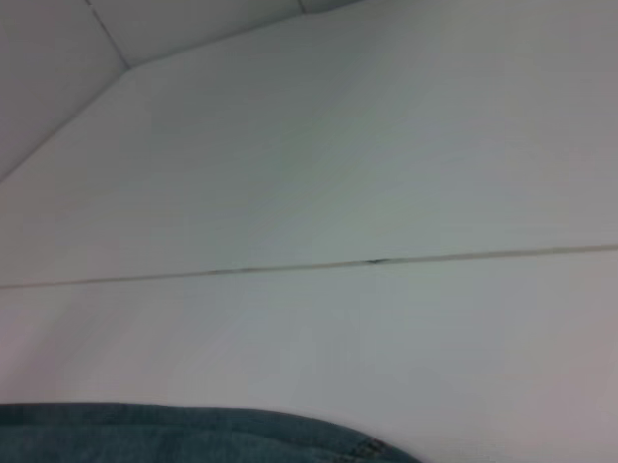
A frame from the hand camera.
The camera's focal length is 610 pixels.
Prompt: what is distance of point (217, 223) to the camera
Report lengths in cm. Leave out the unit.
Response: 55.5

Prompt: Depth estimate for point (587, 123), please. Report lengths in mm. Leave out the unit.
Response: 442

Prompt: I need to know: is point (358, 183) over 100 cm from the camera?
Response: no

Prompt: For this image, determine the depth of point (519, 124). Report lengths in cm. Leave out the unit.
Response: 47.8

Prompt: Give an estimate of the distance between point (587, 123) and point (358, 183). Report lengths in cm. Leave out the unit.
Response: 17.7

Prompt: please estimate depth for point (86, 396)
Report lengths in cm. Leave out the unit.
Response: 43.6

